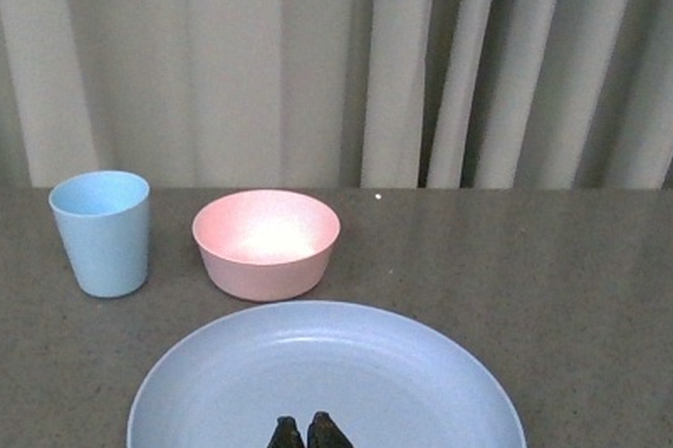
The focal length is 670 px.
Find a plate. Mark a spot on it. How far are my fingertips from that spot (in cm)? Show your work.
Where the fingertips would meet: pixel (301, 433), depth: about 10.0 cm
Plate: pixel (425, 413), depth: about 41.3 cm
Ahead = object depth - fingertip depth = 41.3 - 10.0 = 31.3 cm
Right of the fingertips: about 10.1 cm
Down from the fingertips: about 5.8 cm
Straight-line distance = sqrt(ahead^2 + right^2 + down^2) = sqrt(31.3^2 + 10.1^2 + 5.8^2) = 33.4 cm
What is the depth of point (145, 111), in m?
0.691
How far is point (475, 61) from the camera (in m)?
0.609
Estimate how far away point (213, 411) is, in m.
0.416
